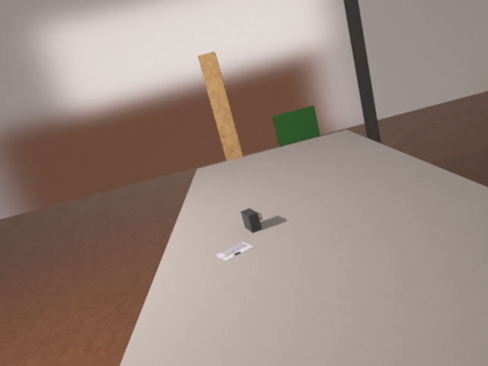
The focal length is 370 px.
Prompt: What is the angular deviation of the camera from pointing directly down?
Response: Approximately 75°

